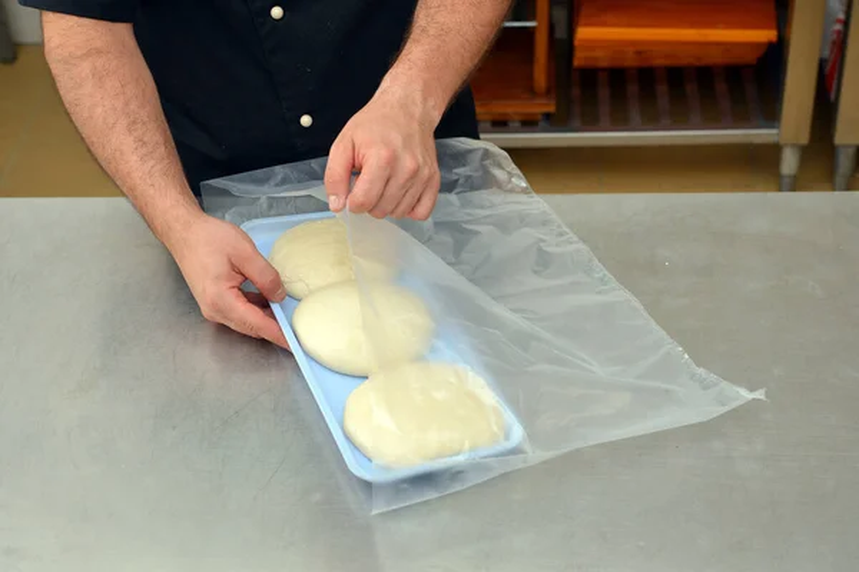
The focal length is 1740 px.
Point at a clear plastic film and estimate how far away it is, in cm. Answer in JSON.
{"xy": [487, 329], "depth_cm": 149.2}
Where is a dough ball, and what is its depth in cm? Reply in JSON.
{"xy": [423, 413], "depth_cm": 141.4}
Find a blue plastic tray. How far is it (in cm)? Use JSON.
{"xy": [345, 385], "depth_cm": 146.2}
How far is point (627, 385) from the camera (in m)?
1.446
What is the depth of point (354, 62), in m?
1.749
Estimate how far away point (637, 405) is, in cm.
143.2
